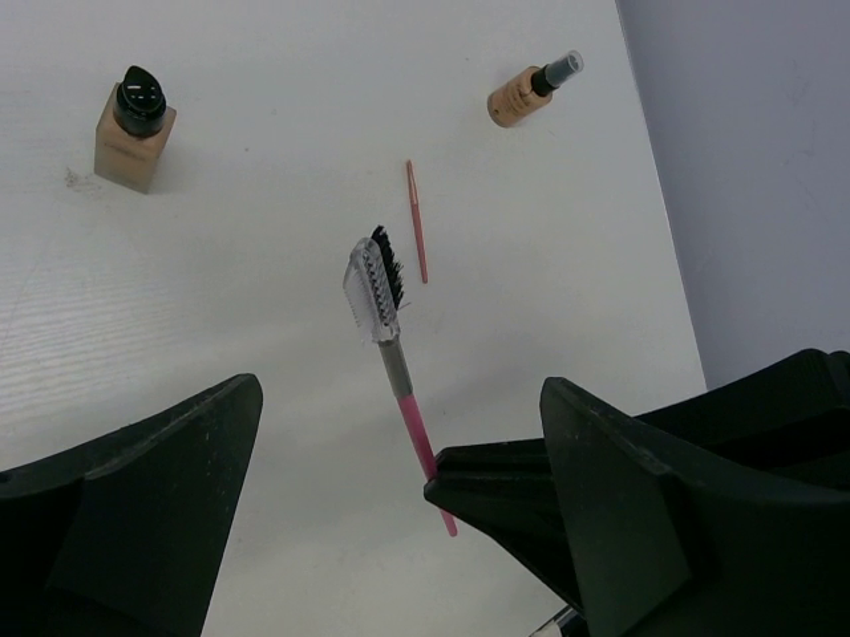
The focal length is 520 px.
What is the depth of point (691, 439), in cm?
14.9
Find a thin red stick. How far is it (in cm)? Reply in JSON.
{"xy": [412, 182], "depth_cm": 43.8}
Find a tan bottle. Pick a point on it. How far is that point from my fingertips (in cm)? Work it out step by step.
Where the fingertips would meet: at (400, 385), depth ≈ 14.9 cm
Tan bottle: at (526, 93), depth ≈ 46.1 cm
Forward = object depth - fingertip depth = 46.1 - 14.9 = 31.2 cm
Right of the fingertips ≈ 10.1 cm
Down from the fingertips ≈ -22.5 cm
Total distance = √(forward² + right² + down²) = √(31.2² + 10.1² + (-22.5)²) = 39.8 cm
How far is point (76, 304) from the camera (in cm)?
30.2
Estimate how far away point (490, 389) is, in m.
0.465
